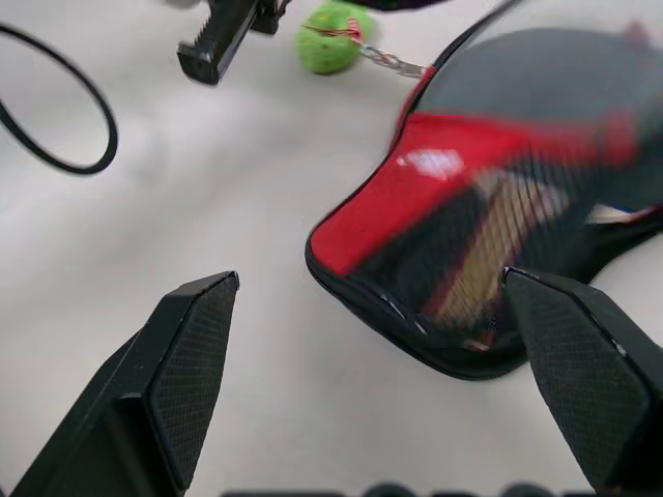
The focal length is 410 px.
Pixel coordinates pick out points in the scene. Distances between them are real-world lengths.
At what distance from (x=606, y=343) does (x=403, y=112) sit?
0.227 meters

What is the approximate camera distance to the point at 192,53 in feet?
0.605

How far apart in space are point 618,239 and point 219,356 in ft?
0.723

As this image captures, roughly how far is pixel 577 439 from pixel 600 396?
12mm

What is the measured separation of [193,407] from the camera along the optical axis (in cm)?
7.3

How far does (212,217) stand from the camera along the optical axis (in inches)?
9.80

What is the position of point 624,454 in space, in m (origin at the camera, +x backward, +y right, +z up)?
(-0.063, 0.047, -0.032)

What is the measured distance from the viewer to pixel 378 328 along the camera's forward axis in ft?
0.670

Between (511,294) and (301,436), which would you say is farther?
(301,436)

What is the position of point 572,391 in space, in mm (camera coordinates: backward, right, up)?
(-76, 47, -27)

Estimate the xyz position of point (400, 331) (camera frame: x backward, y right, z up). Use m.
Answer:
(-0.197, 0.036, -0.040)

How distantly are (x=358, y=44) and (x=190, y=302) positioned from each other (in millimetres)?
297

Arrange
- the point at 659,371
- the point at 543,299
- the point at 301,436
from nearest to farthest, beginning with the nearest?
the point at 659,371 → the point at 543,299 → the point at 301,436

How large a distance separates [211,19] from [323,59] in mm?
124

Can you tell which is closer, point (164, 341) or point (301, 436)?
point (164, 341)

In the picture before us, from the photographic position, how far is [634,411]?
0.061 m

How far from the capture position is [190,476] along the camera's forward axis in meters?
0.072

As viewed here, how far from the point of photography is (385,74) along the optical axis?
0.307 meters

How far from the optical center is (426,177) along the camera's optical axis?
22.4 centimetres

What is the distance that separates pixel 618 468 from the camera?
0.212ft

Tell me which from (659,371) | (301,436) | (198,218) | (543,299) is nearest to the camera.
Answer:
(659,371)

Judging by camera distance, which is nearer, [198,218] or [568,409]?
[568,409]

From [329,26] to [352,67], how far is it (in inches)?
1.43
